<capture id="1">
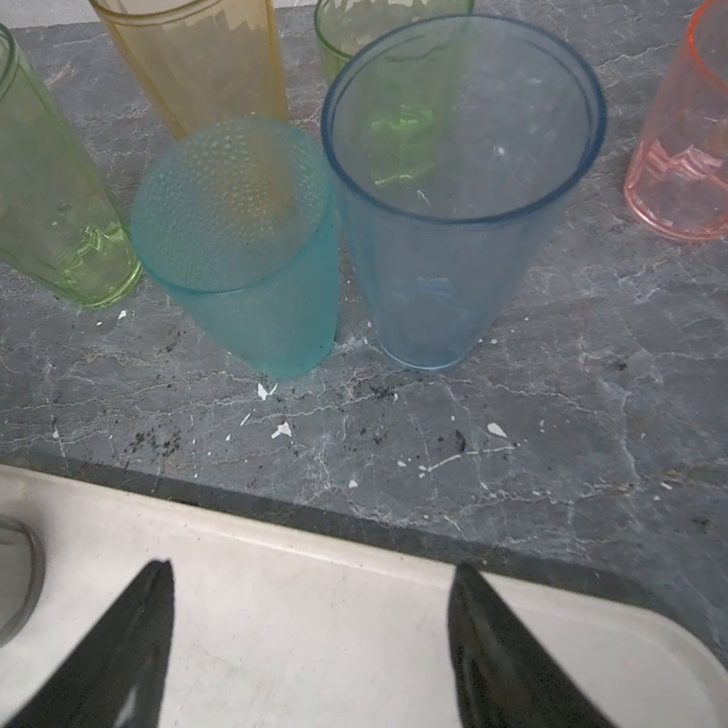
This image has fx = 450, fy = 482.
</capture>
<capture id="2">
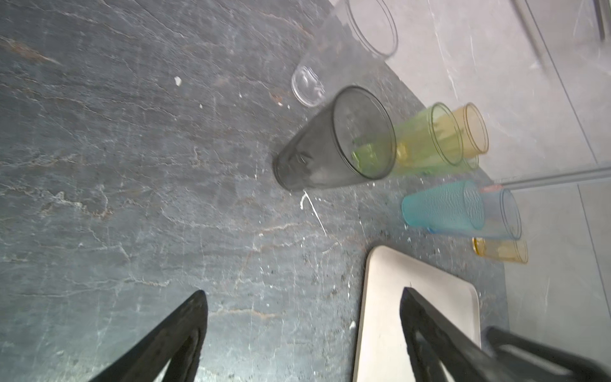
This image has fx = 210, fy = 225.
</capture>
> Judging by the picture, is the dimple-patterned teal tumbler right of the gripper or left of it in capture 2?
right
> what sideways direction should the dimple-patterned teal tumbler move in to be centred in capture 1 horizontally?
right
